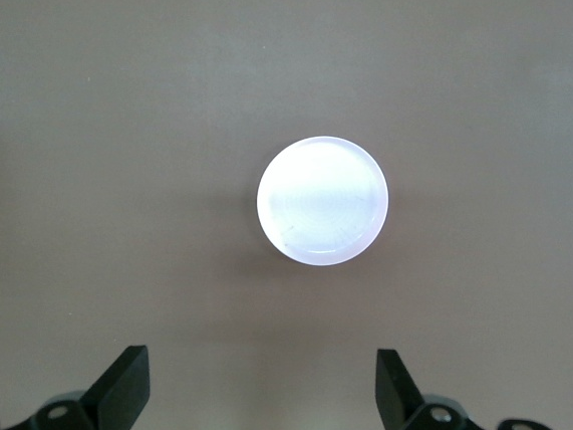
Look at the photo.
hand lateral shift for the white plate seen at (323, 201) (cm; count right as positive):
6.1
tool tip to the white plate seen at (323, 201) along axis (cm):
40.5
